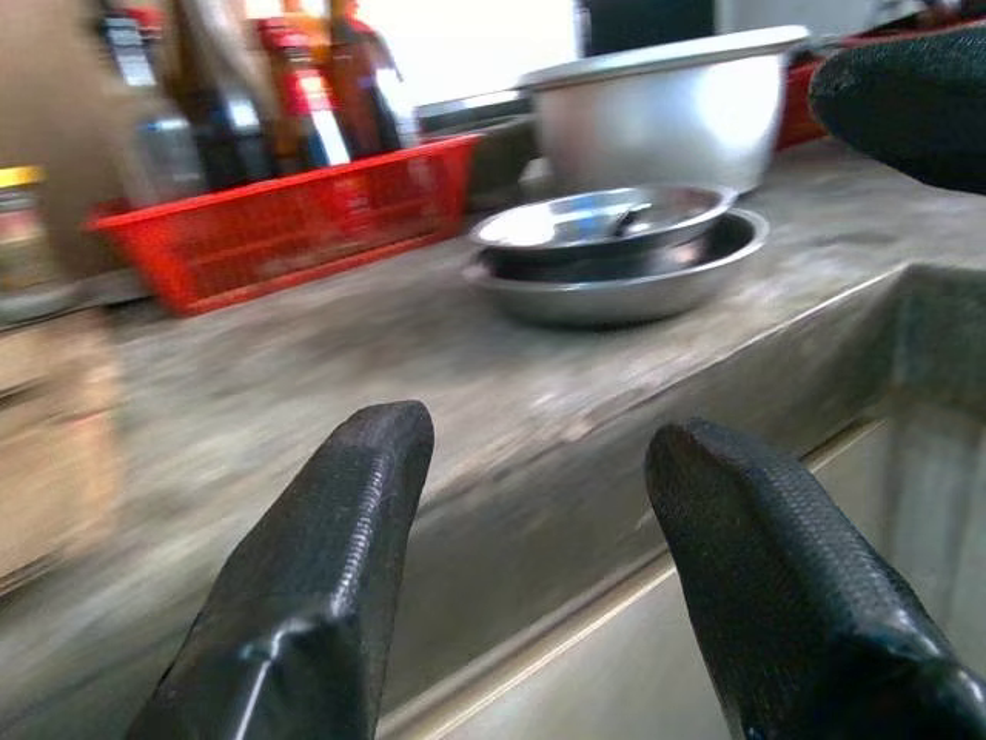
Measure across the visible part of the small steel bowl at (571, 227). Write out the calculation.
Physical size ≈ 13.3 cm
Endpoints: (472, 239), (728, 210)
Size in pixels = sqrt((728 - 472)^2 + (239 - 210)^2) = 258 px
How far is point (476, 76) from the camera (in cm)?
78.5
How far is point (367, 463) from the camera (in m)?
0.076
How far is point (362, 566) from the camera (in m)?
0.061
